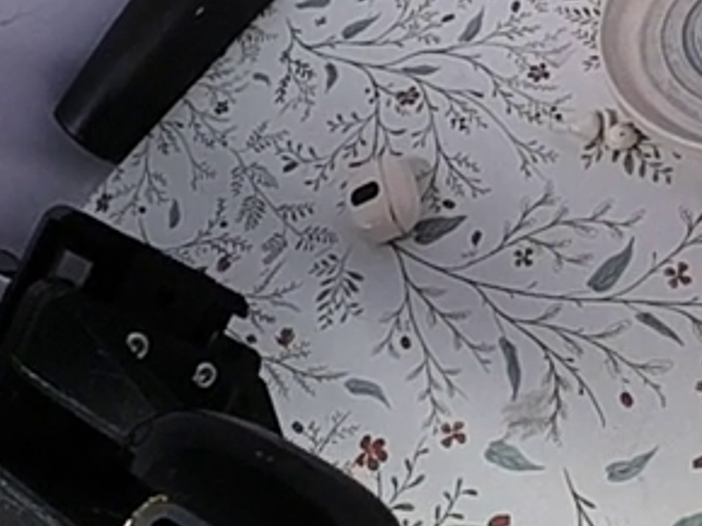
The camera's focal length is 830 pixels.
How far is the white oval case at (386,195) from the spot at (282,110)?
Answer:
Somewhere around 151 millimetres.
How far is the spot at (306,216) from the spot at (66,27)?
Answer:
Somewhere around 288 millimetres.
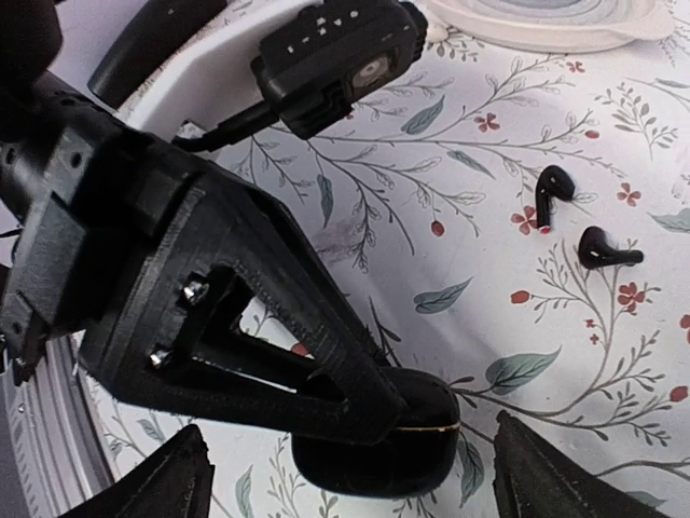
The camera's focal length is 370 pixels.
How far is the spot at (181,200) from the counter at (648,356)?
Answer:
Somewhere around 169 millimetres.
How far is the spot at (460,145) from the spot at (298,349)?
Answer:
Somewhere around 130 millimetres.
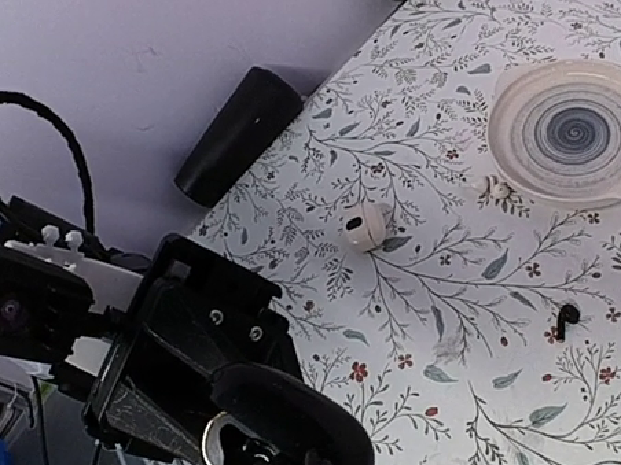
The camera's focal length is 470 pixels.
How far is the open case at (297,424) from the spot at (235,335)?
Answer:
Somewhere around 80 millimetres.
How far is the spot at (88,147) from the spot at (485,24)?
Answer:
Somewhere around 574 millimetres.
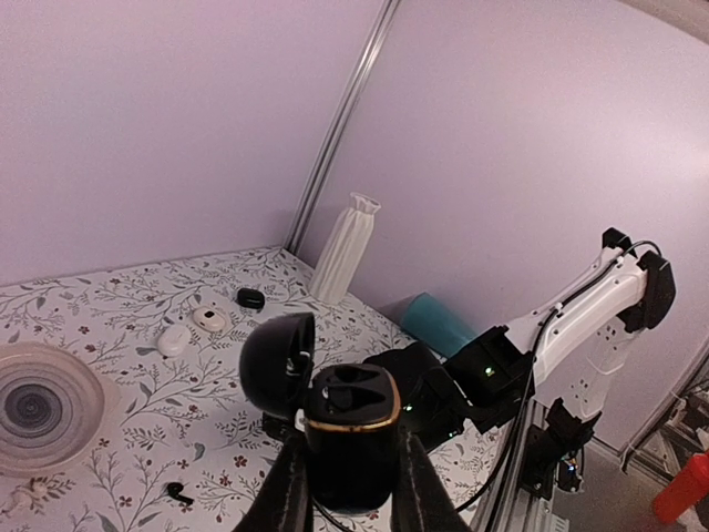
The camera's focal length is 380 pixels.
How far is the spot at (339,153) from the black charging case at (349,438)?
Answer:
Somewhere around 936 millimetres.
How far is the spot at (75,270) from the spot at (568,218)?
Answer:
Somewhere around 948 millimetres.
